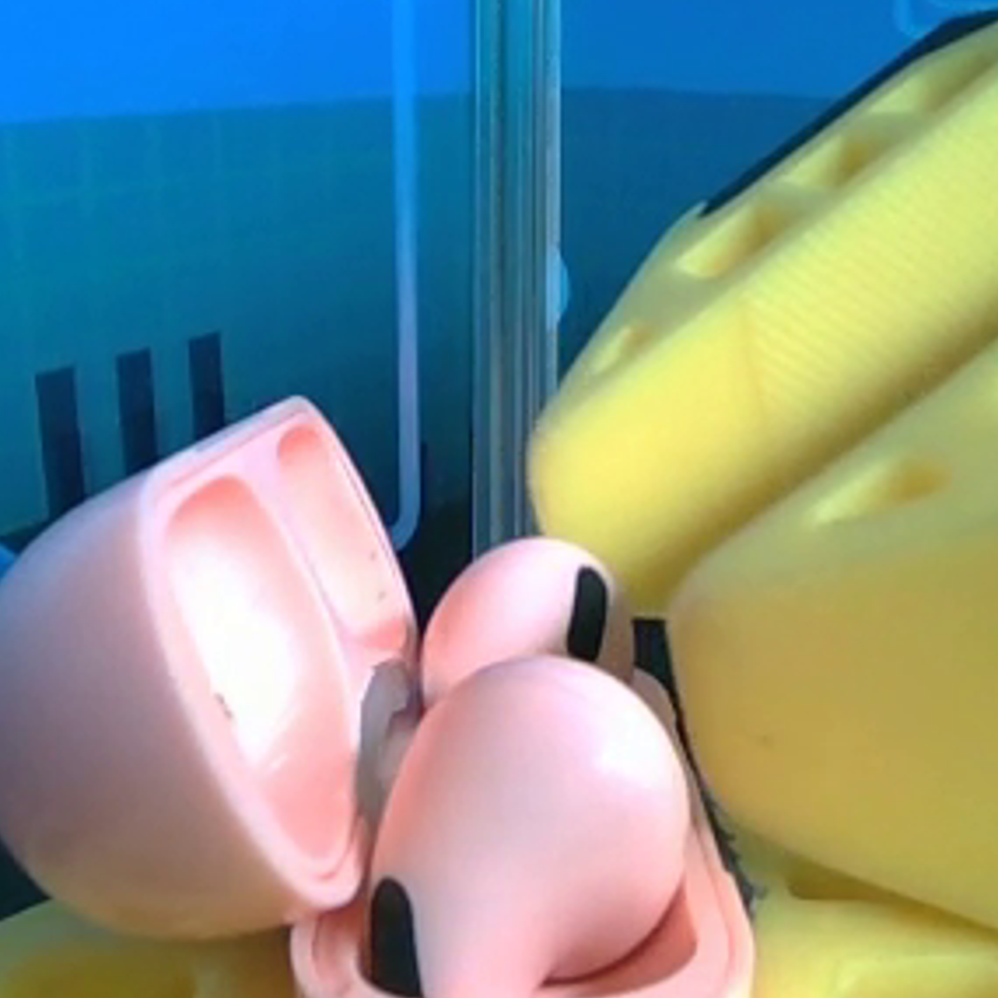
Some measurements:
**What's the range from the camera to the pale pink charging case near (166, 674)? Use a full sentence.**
The pale pink charging case near (166, 674) sits 5.9 centimetres from the camera.

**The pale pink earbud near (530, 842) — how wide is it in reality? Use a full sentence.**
Measured across, the pale pink earbud near (530, 842) comes to 1.4 centimetres.

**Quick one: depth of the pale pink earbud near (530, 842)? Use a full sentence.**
The z-distance from the camera to the pale pink earbud near (530, 842) is 6.1 centimetres.

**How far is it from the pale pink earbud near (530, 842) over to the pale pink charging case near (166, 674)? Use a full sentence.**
The pale pink charging case near (166, 674) lies at a distance from the pale pink earbud near (530, 842) of about 1.8 centimetres.

